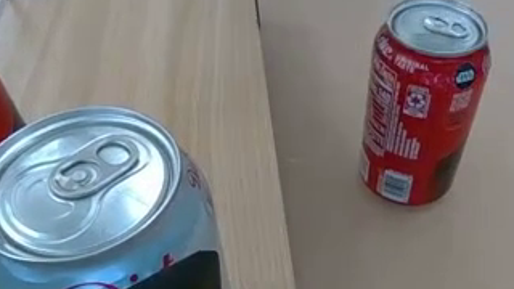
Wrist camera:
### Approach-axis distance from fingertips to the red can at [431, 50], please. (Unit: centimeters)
18.0 centimeters more.

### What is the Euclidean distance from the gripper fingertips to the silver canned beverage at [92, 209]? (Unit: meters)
About 0.085 meters from the silver canned beverage at [92, 209].

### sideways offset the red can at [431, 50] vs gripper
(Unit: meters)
That's 0.039 meters right.

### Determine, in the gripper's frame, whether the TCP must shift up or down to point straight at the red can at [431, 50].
For pointing at the red can at [431, 50], the required vertical shift in the gripper's frame is up.

